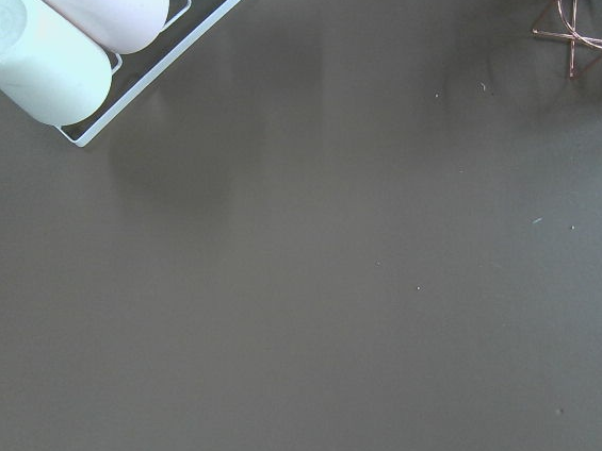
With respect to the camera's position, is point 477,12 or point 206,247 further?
point 477,12

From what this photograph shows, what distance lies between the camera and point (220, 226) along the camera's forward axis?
0.449 m

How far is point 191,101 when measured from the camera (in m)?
0.468

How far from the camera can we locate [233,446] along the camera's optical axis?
418 millimetres

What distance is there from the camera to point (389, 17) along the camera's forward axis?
1.581 feet

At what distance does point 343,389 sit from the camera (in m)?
0.425

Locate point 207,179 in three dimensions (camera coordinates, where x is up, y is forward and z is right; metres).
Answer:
(0.042, 0.456, -0.086)

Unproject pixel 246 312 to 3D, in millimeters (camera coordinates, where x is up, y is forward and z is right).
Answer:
(-77, 436, -48)

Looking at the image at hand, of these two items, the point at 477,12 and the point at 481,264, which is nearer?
the point at 481,264

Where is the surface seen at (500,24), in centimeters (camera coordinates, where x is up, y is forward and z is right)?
(19.4, 48.1, 19.3)

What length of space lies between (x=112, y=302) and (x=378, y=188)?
25.9 centimetres

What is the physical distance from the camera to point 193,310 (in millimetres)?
437

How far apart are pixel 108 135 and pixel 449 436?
406mm

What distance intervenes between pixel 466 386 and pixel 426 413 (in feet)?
0.136

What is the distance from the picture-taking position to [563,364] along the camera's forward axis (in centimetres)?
42.9

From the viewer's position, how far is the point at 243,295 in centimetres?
43.9

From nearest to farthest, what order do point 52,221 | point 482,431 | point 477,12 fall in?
1. point 482,431
2. point 52,221
3. point 477,12

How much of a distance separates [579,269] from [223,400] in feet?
1.105

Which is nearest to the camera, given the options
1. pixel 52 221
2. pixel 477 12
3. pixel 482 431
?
pixel 482 431

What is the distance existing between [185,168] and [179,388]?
0.643 feet

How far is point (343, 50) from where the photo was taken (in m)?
0.476

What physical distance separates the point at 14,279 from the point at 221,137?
22.3cm

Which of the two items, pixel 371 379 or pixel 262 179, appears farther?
pixel 262 179
